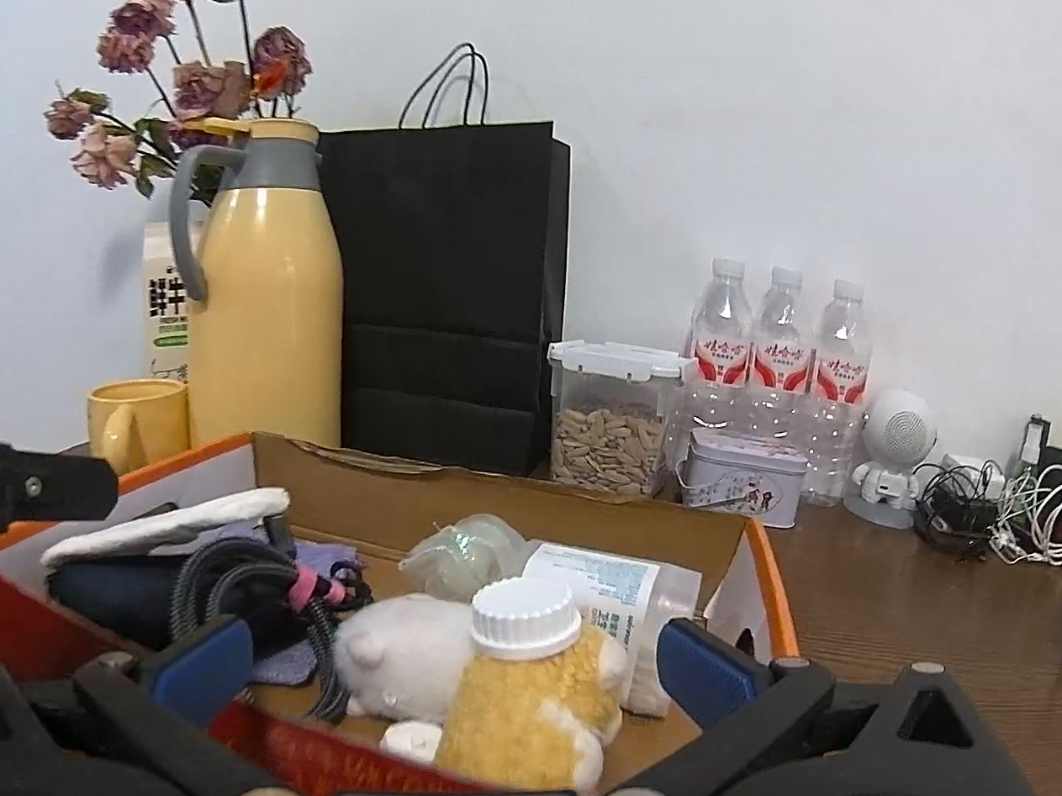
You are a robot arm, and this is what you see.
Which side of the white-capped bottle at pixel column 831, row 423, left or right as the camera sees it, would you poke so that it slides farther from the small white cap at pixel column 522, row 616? Left.
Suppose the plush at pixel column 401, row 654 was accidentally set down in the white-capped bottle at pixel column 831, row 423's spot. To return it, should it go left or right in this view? Left.
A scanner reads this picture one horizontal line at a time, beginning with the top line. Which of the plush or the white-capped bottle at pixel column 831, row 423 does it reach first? The white-capped bottle.
